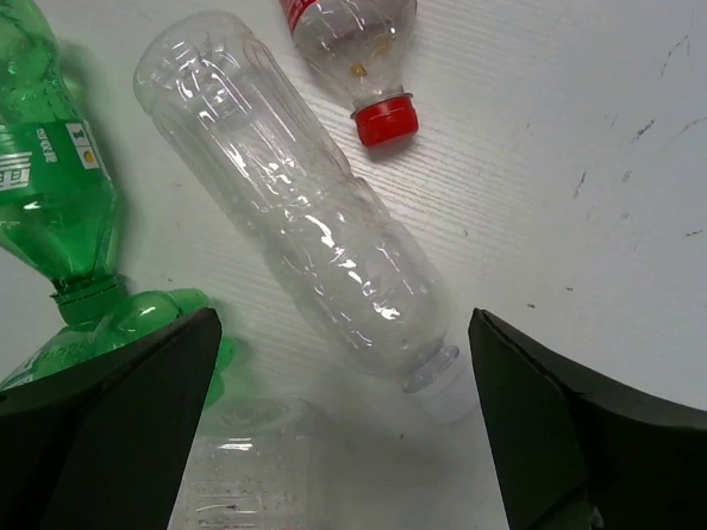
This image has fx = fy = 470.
depth at the spot at (x=257, y=522) ... 10 inches
depth at the spot at (x=113, y=393) ... 3 inches
depth at the spot at (x=199, y=106) ... 8 inches
depth at the spot at (x=663, y=101) ... 9 inches
depth at the spot at (x=548, y=194) ... 10 inches
depth at the spot at (x=92, y=355) ... 8 inches
distance between the spot at (x=199, y=106) and the spot at (x=548, y=194) ... 7 inches
